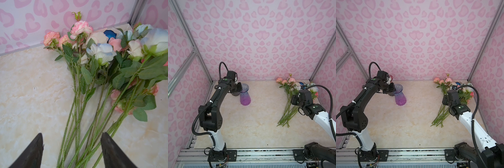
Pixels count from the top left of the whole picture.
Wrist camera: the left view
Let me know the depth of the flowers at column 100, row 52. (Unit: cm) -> ~26.0 cm
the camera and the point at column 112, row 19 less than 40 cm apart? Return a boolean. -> false
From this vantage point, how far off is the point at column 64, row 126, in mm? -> ~289 mm
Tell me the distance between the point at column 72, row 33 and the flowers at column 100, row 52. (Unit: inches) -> ~5.4 in
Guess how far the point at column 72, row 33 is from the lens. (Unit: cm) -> ~32.5 cm
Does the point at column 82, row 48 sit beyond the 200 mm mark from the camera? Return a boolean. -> true
